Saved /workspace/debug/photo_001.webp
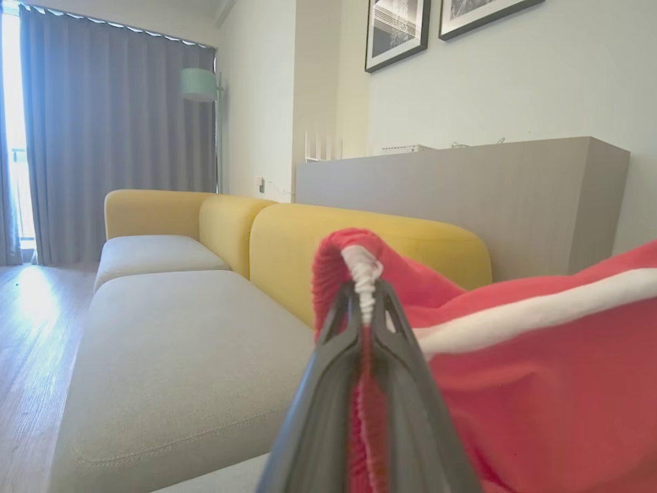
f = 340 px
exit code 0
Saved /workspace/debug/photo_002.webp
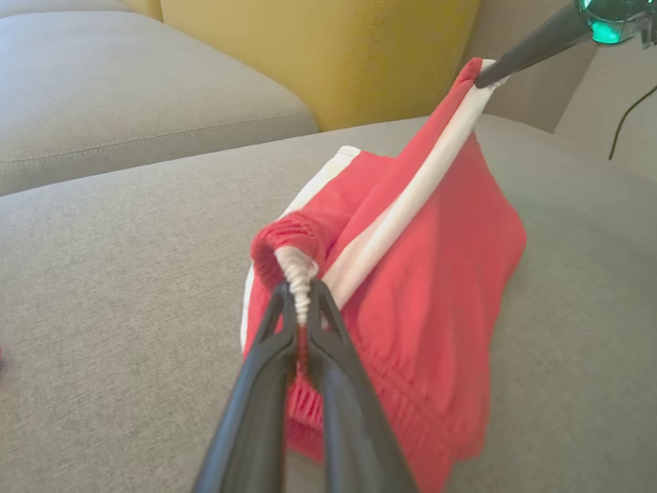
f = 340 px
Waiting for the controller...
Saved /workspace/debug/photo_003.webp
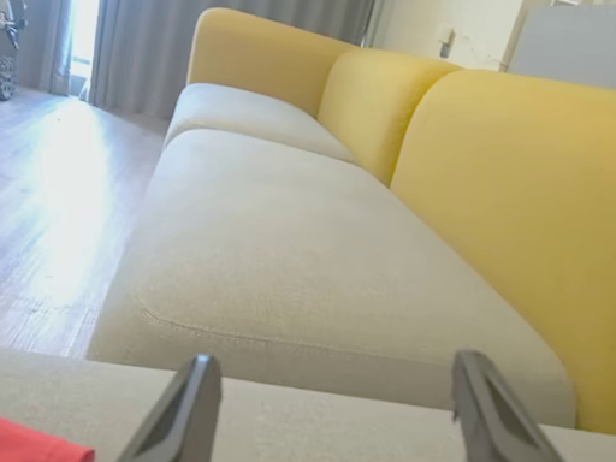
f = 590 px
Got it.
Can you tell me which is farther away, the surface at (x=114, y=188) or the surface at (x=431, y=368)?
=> The surface at (x=114, y=188), it's more distant.
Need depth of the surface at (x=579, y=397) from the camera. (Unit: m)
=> Approximately 0.73 meters.
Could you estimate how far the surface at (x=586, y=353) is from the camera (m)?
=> 0.74 meters.
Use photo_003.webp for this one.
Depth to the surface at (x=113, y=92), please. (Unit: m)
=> It's about 3.58 meters away.
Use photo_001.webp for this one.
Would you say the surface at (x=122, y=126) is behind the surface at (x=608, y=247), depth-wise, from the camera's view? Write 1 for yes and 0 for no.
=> 1
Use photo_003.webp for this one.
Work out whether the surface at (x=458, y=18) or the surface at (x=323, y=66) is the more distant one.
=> That's the surface at (x=323, y=66).
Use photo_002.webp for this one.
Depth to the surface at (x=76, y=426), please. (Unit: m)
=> Somewhere near 0.14 meters.
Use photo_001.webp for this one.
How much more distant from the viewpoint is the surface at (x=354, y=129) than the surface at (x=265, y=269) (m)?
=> Around 0.45 meters deeper.
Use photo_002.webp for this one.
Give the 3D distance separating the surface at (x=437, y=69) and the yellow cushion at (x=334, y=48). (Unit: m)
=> 0.23 meters
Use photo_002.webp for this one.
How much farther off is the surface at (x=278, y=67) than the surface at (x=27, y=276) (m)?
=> It's 0.57 meters deeper.
